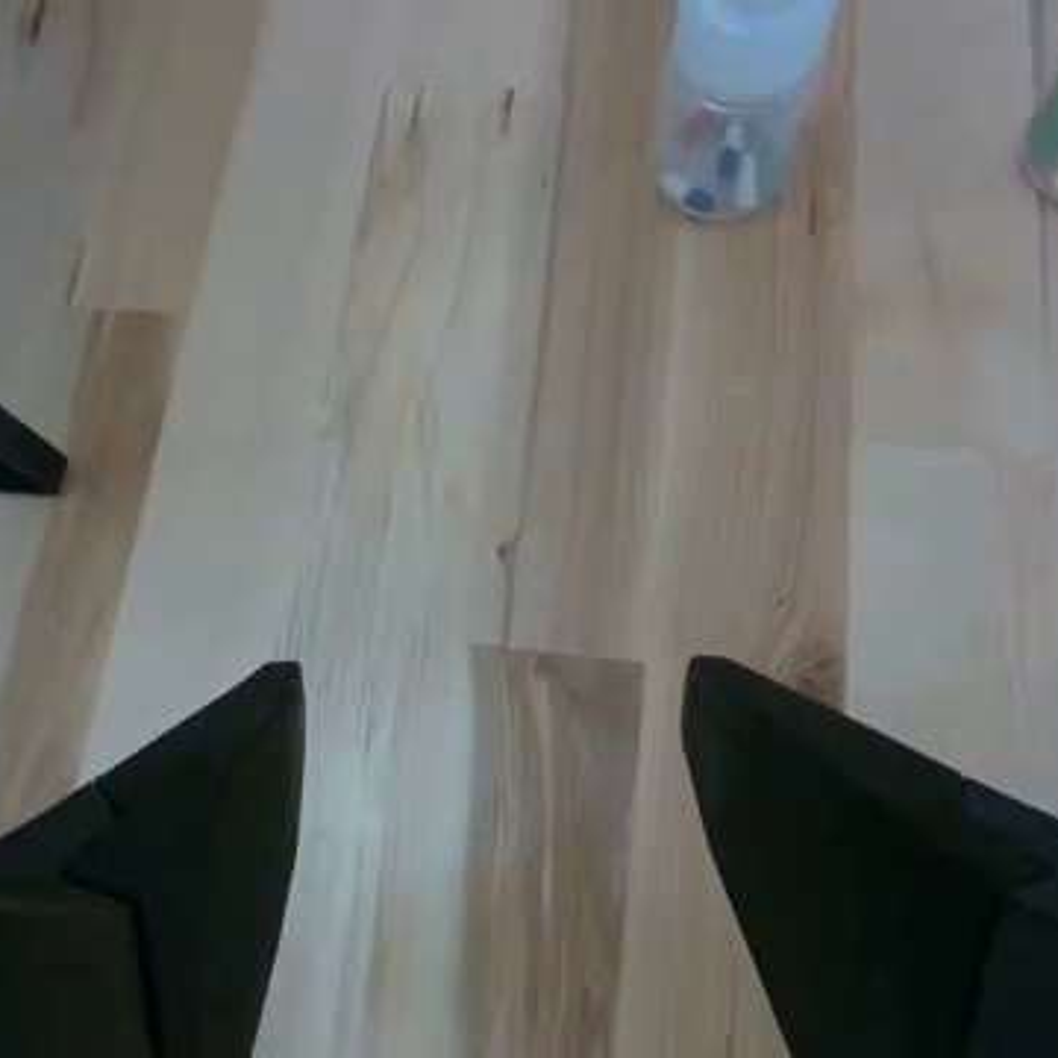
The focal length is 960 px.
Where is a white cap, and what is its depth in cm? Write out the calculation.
Location: (745, 42)
Edge pixels: (674, 49), (824, 49)
Span in pixels = 824 - 674 = 150 px
True span ≈ 3.2 cm
Depth = focal length * true span / span in pixels = 960 * 3.2 / 150 = 20.5 cm
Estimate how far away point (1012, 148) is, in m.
0.25
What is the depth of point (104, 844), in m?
0.06
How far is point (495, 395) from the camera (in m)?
0.25
